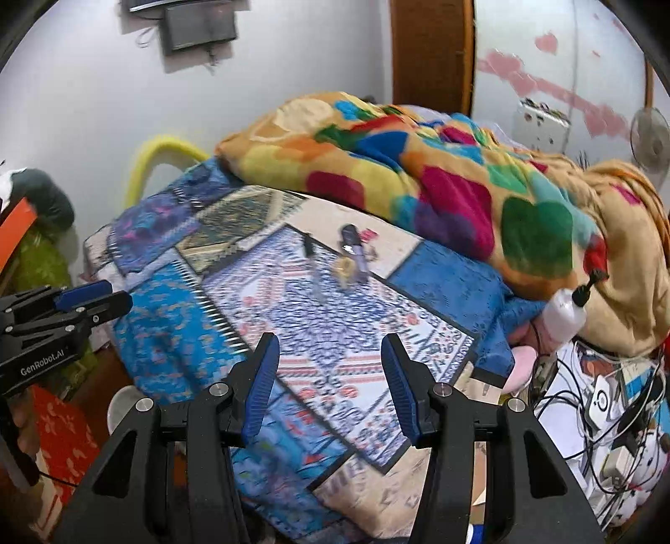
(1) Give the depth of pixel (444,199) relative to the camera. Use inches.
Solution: 14.9 inches.
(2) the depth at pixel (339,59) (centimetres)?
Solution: 153.9 centimetres.
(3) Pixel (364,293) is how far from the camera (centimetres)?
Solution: 30.2 centimetres.
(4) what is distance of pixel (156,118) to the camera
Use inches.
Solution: 33.5 inches.
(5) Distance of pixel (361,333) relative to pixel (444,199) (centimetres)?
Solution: 26.8 centimetres.
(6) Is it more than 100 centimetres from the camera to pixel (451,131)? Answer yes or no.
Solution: No.
